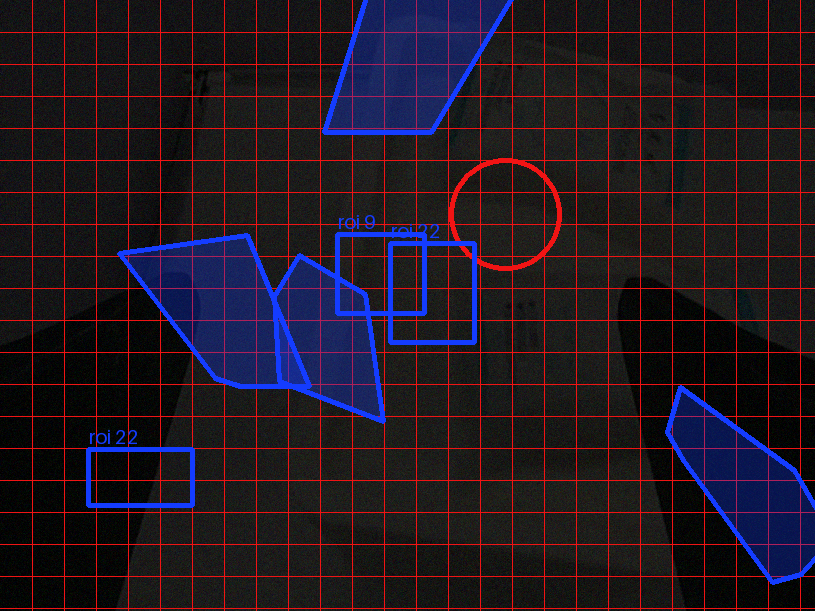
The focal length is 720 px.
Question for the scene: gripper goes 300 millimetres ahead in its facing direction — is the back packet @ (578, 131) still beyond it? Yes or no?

No.

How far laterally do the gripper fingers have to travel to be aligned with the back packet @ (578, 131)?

Right: 78 millimetres.

